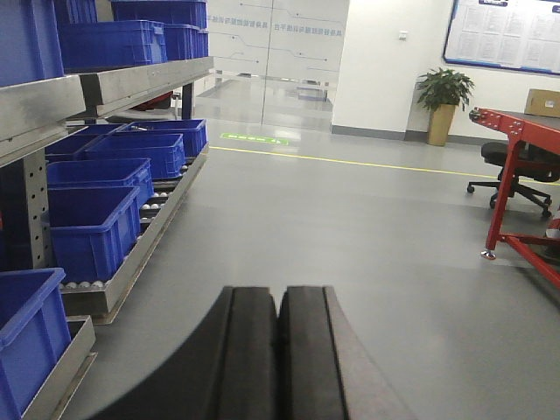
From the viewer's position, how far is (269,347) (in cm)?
9.1

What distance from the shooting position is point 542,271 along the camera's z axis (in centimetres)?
204.3

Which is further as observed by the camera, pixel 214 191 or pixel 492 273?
pixel 214 191

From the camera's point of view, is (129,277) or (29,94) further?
(129,277)

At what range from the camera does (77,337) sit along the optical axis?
0.927 m

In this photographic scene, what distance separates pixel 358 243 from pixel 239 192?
1.006 meters

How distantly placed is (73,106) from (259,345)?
2.689ft

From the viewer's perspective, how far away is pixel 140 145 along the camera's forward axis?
2247 millimetres

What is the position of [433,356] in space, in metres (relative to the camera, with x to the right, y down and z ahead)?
(0.590, 0.604, 1.573)

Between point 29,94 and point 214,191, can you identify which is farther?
point 214,191

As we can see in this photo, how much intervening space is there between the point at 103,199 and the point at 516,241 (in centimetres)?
208.6

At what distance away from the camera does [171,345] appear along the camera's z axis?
1486mm

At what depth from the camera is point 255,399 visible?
0.077m

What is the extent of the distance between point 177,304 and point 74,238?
0.699 metres

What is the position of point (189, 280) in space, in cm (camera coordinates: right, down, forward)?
(-36.4, 39.4, 189.0)

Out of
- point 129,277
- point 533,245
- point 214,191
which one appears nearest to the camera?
point 129,277

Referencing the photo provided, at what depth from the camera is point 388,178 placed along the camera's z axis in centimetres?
373.6

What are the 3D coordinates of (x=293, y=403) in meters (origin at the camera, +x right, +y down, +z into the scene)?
(0.004, 0.038, 0.077)

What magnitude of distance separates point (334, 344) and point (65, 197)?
1.470 meters

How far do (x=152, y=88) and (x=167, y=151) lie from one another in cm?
69.0

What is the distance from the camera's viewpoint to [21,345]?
0.765 metres

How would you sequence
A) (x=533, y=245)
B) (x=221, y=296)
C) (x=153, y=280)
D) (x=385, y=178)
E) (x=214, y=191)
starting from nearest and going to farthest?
(x=221, y=296) → (x=153, y=280) → (x=533, y=245) → (x=214, y=191) → (x=385, y=178)

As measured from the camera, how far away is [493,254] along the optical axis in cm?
241.4
